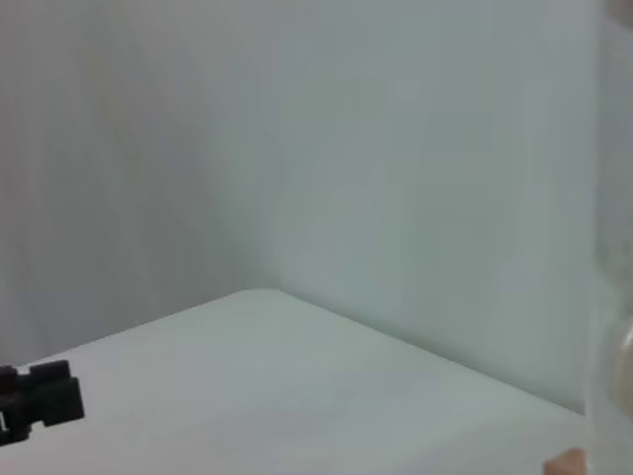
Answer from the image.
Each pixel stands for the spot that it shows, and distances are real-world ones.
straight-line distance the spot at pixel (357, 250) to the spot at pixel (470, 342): 0.115 m
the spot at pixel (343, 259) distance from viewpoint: 0.751 m
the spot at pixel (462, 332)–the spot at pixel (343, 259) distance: 0.119 m
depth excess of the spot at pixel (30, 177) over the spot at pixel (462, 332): 0.378 m
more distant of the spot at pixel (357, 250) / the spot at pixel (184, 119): the spot at pixel (184, 119)
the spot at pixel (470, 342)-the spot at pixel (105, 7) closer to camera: the spot at pixel (470, 342)
